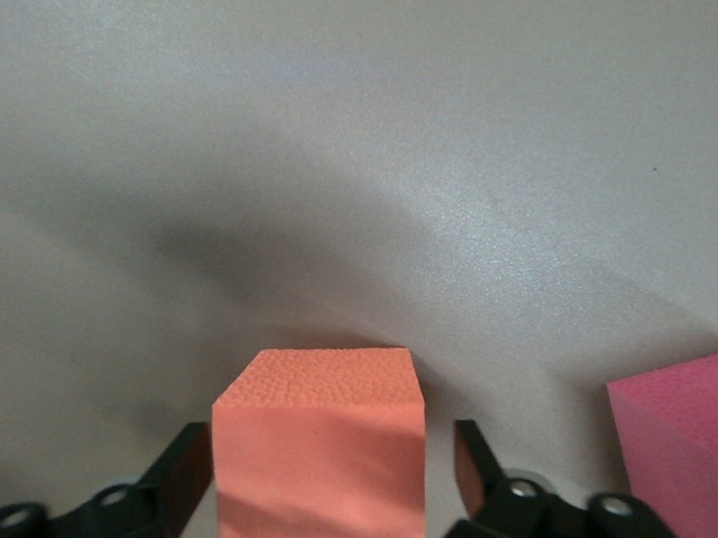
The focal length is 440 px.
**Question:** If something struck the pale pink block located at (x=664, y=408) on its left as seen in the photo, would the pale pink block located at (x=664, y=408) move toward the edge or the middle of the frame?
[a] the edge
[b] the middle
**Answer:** [a] the edge

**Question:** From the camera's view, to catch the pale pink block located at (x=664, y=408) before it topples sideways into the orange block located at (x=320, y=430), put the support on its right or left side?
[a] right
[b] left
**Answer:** [b] left

